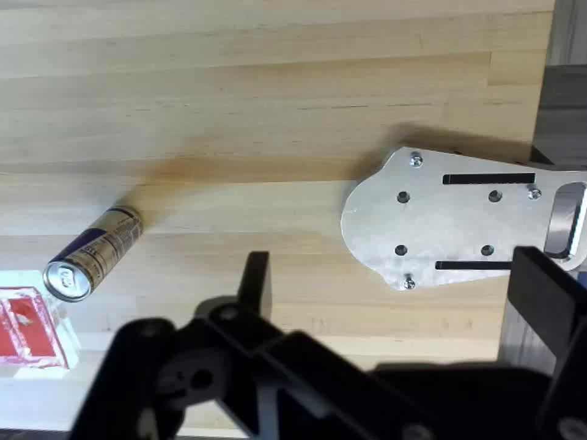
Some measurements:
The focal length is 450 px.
**Question:** What is the real-world size of the can at its longest? Reply in plain English.
**Answer:** I make the can about 13.8 cm.

**Question:** In this image, is the can narrower than 11 cm?
**Answer:** yes

